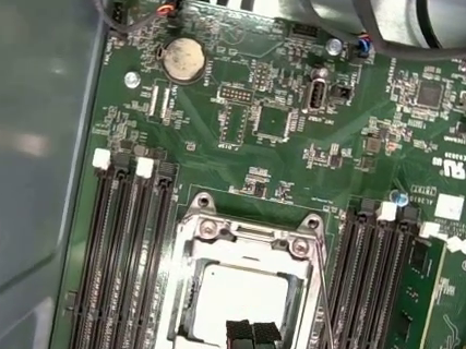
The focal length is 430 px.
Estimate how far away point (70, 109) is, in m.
0.192
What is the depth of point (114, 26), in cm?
19.2
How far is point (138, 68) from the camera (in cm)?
21.3
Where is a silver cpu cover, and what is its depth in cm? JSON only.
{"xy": [237, 269], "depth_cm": 21.1}
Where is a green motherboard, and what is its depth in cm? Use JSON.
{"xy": [289, 128], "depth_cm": 21.5}
